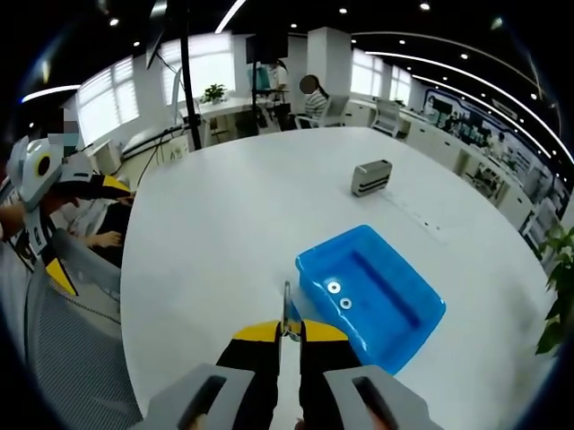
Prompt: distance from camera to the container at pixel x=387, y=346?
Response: 0.172 m.

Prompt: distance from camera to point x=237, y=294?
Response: 0.229 m.

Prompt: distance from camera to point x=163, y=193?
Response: 0.402 m.

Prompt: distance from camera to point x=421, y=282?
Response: 0.180 m.

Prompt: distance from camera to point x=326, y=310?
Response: 0.187 m.

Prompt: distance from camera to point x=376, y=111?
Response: 2.212 m.

